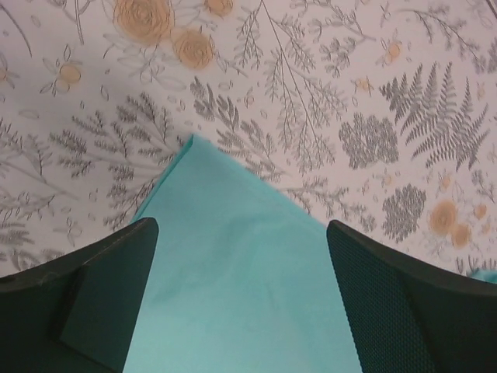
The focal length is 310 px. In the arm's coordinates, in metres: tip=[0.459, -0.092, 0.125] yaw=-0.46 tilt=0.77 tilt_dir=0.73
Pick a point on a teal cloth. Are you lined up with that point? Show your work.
Teal cloth: pixel (242, 298)
Spot straight below the gripper: (197, 189)
Offset right in the image ≈ 0.040 m
Offset up in the image ≈ -0.106 m
Image right, in the arm's axes = (cos(yaw), sin(yaw)) = (cos(-0.46), sin(-0.46)) = (0.896, -0.444)
Image up, in the arm's axes = (-sin(yaw), cos(yaw)) = (0.444, 0.896)
Move = offset right × image right + offset up × image up = 0.040 × (0.896, -0.444) + (-0.106) × (0.444, 0.896) = (-0.011, -0.113) m
New position = tip + move = (0.459, -0.092) + (-0.011, -0.113) = (0.448, -0.205) m
Distance to move = √((-0.011)² + (-0.113)²) = 0.114 m
Lined up (within 0.02 m)? 0.114 ≥ 0.02, so no
